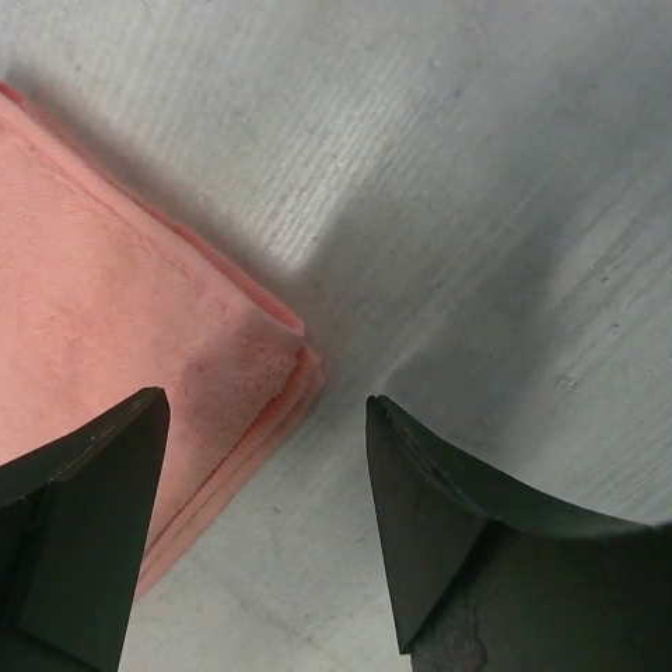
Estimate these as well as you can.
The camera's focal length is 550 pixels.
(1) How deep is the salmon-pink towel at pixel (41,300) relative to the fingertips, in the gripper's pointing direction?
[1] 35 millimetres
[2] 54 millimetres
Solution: [1] 35 millimetres
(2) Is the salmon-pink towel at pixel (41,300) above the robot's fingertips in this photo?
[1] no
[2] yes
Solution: [2] yes
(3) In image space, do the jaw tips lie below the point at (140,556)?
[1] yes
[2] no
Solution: [2] no
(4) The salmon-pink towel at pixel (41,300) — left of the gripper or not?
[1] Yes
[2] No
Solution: [1] Yes
